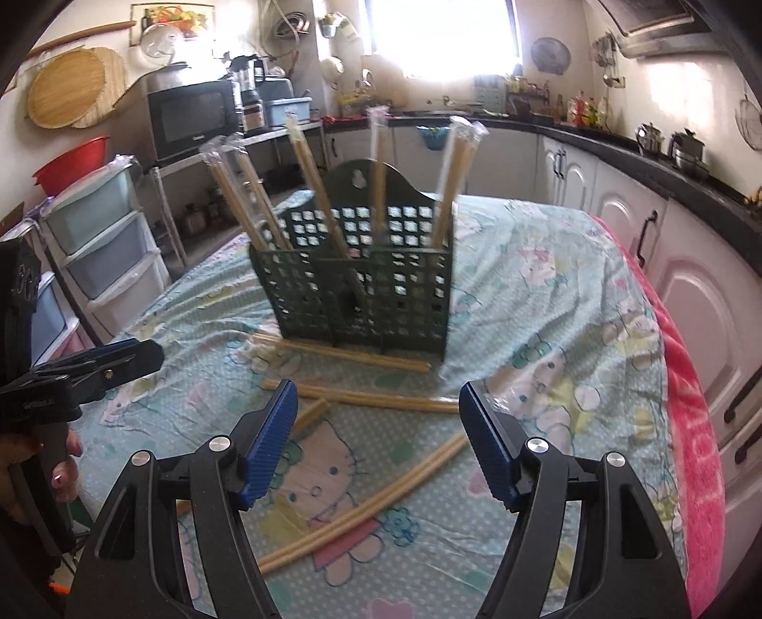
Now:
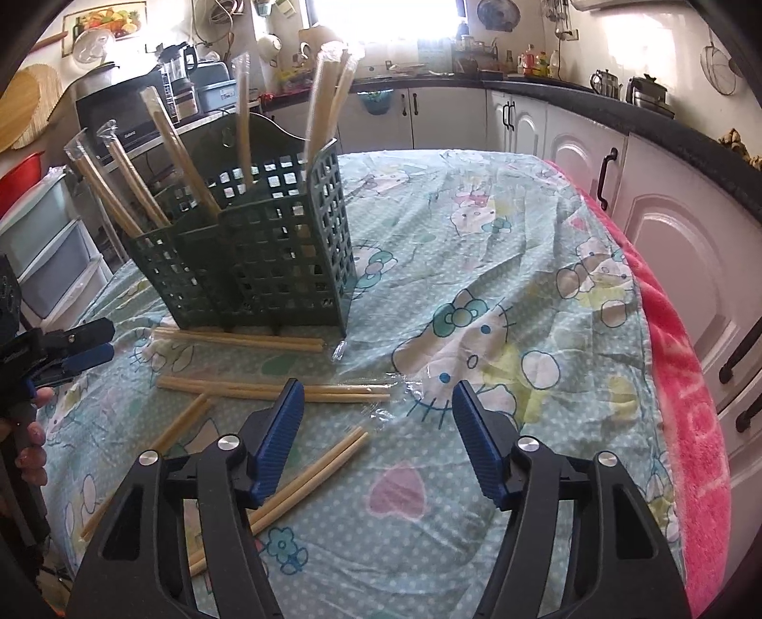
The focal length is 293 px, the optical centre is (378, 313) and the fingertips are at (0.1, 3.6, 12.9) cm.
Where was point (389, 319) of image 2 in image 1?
[479, 351]
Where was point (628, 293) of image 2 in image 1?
[654, 344]
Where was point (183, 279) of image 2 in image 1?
[297, 296]
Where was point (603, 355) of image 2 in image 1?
[631, 390]
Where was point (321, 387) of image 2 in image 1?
[429, 399]
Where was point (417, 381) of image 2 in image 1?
[504, 400]
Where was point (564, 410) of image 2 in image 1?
[603, 427]
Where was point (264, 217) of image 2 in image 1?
[406, 261]
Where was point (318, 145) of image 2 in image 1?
[448, 207]
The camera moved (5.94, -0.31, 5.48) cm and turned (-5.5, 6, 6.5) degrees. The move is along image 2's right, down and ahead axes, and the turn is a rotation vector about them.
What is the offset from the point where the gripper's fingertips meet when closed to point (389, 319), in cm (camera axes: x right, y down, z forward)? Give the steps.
Match in image 1: (479, 351)
Lens distortion: too large to triangulate
Depth ≈ 21.5 cm
Right of the camera = (x - centre x) · depth / focal length = (389 - 378) · 21.5 / 293 = 0.8 cm
Down from the camera = (y - centre y) · depth / focal length = (319 - 313) · 21.5 / 293 = 0.4 cm
From the fingertips = (right, down, depth) - fingertips = (0.8, 0.4, 21.5) - (0.1, 3.6, 12.9) = (0.7, -3.2, 8.6) cm
Between the fingers? no
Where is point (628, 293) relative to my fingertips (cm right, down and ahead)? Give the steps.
Match in image 1: (654, 344)
Lens distortion: too large to triangulate
Depth ≈ 18.7 cm
Right of the camera ≈ 22.1 cm
Down from the camera ≈ -1.7 cm
From the fingertips = (right, down, depth) - fingertips = (22.1, -1.7, 18.7) - (0.1, 3.6, 12.9) = (22.0, -5.3, 5.8) cm
Between the fingers? no
